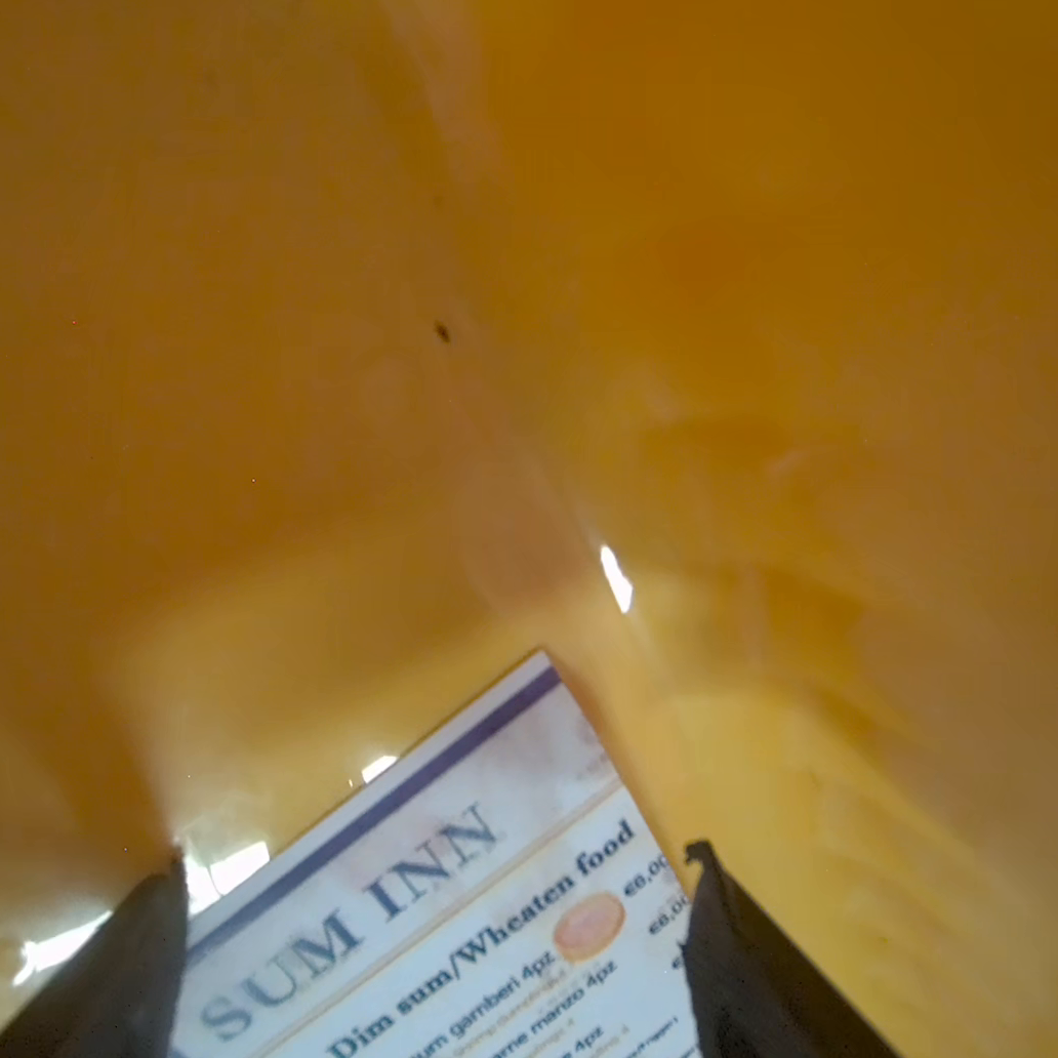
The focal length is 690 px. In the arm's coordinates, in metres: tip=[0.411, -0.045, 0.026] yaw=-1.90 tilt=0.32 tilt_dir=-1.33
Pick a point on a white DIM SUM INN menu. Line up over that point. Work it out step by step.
White DIM SUM INN menu: at (439, 989)
Spot straight below the gripper: (414, 850)
Offset right in the picture ≈ 0.005 m
Offset up in the picture ≈ -0.027 m
Picture right, in the arm's axes = (cos(yaw), sin(yaw)) = (cos(-1.90), sin(-1.90)) = (-0.323, -0.946)
Picture up, in the arm's axes = (-sin(yaw), cos(yaw)) = (0.946, -0.323)
Move = offset right × picture right + offset up × picture up = 0.005 × (-0.323, -0.946) + (-0.027) × (0.946, -0.323) = (-0.027, 0.004) m
Goal = tip + move = (0.411, -0.045) + (-0.027, 0.004) = (0.384, -0.041) m
Distance to move = √((-0.027)² + 0.004²) = 0.027 m
Already lined up (within 0.02 m)? 0.027 ≥ 0.02, so no
